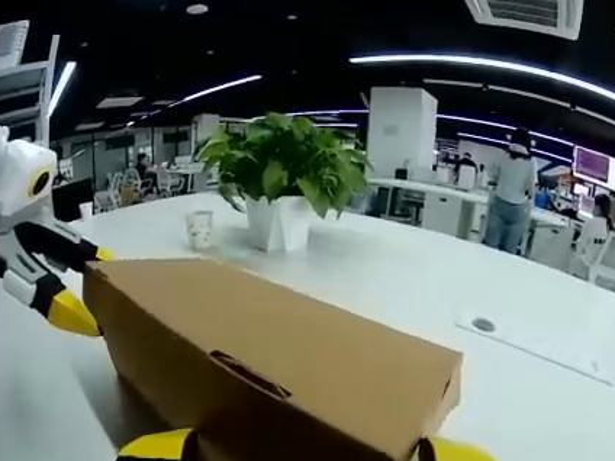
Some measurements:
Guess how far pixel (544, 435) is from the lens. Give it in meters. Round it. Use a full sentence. The camera sees pixel (544, 435) at a depth of 0.18 meters.
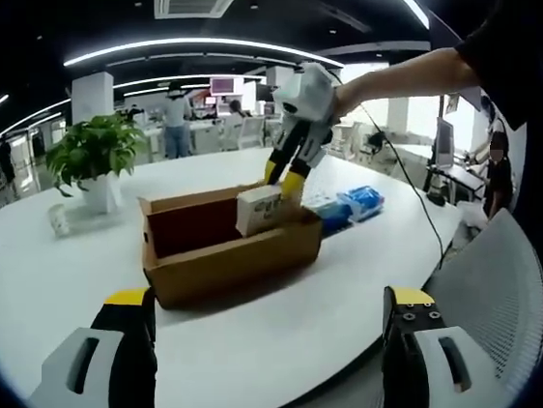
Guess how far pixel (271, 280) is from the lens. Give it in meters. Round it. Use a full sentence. The camera sees pixel (271, 280) at a depth of 0.33 meters.
